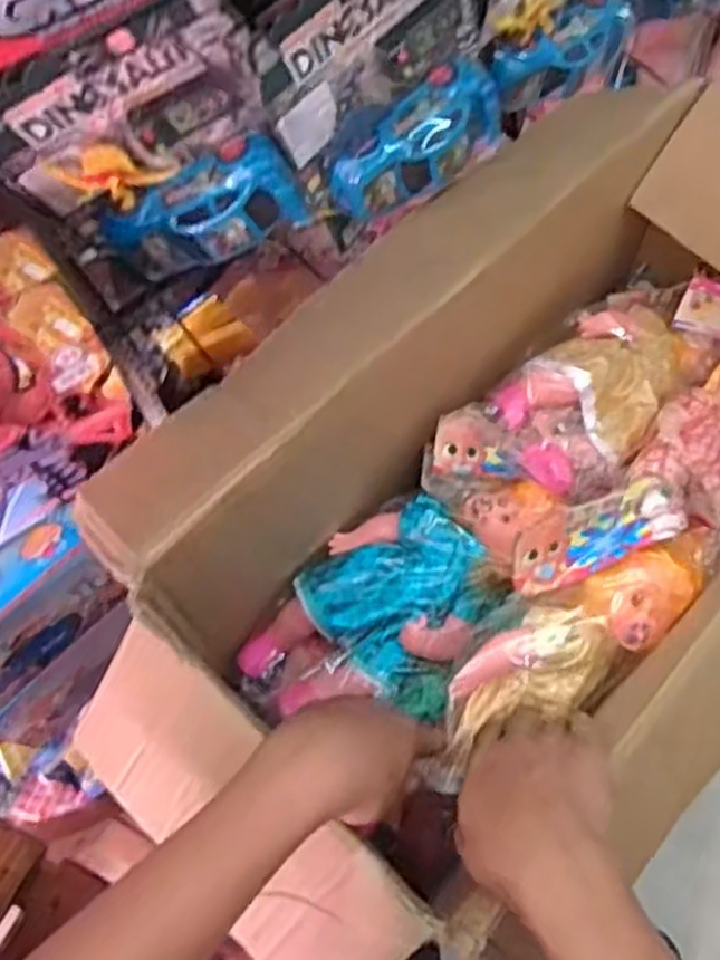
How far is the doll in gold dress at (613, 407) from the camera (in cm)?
84.9
